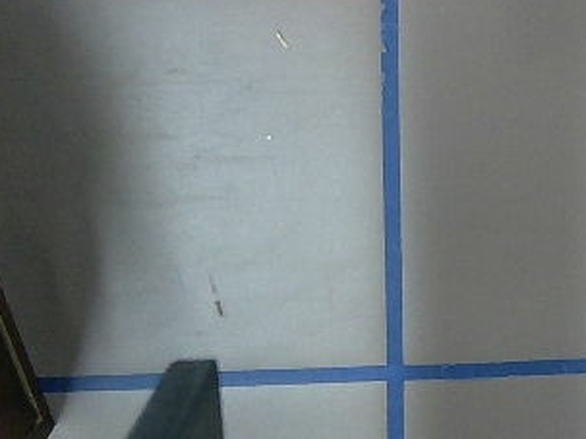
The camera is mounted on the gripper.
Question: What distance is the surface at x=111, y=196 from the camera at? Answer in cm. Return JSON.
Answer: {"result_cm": 52.6}

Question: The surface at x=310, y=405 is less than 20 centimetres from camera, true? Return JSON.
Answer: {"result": false}

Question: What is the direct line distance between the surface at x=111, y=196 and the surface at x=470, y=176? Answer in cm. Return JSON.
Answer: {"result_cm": 20.2}

